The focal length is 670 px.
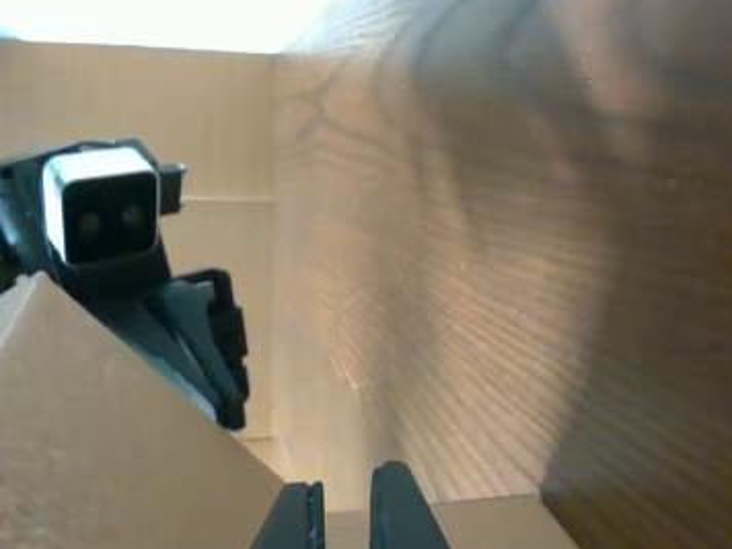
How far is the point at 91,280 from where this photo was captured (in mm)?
293

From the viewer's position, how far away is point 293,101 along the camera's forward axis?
2.751 feet

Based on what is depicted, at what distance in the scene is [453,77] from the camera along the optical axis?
1.199 ft

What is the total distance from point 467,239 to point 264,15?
49.4 centimetres

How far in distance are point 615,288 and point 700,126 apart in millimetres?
62

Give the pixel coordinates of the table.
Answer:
(126, 101)

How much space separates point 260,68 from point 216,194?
0.198 meters

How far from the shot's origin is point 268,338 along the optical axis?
105.9 centimetres

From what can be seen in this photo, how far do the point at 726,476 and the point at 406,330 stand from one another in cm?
26.9

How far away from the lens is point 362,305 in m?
0.550

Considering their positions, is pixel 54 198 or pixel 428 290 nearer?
pixel 54 198

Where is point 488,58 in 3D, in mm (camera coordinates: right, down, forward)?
(58, -103, 325)

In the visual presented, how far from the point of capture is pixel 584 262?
0.255m

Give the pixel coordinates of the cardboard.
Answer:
(1, 492)

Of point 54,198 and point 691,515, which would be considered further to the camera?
point 54,198

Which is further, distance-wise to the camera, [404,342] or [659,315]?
[404,342]

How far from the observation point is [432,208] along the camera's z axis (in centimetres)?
40.0

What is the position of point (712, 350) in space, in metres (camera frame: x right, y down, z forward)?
(0.098, 0.022, 0.196)

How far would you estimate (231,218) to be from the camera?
1.015 meters
